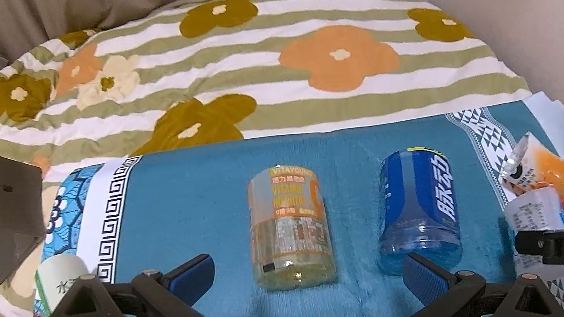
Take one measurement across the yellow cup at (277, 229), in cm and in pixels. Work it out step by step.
Actual size ≈ 5.5 cm
Edges: (250, 234), (327, 220)
Apparent size = √((327 − 250)² + (234 − 220)²) = 78 px
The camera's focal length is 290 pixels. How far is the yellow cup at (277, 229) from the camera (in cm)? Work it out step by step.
Distance from the camera = focal length × actual size ÷ apparent size = 290 × 5.5 ÷ 78 = 20.4 cm
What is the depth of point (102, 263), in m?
0.235
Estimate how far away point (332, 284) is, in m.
0.225
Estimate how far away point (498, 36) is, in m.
0.725
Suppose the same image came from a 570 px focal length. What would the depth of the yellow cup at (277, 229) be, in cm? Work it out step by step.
Distance from the camera = focal length × actual size ÷ apparent size = 570 × 5.5 ÷ 78 = 40.2 cm
